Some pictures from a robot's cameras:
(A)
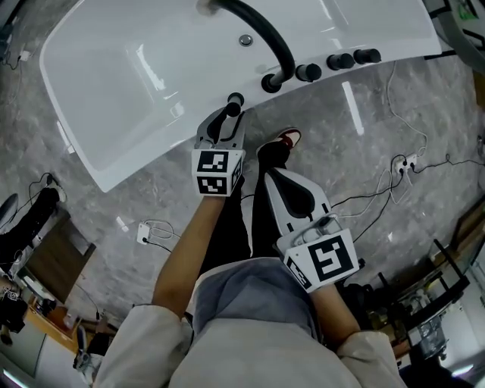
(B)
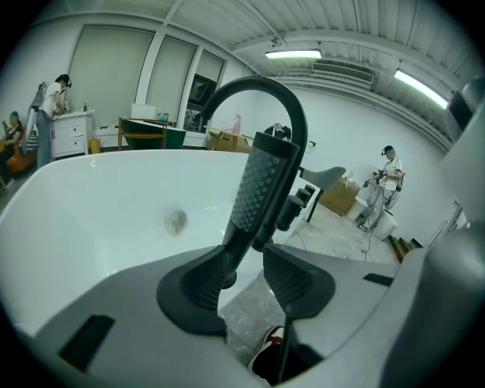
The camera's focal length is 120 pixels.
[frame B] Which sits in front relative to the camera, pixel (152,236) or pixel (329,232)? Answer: Pixel (152,236).
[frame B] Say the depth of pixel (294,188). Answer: Approximately 2.7 feet.
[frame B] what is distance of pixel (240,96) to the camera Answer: Approximately 9.2 feet.
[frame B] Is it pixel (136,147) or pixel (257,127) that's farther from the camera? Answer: Pixel (257,127).
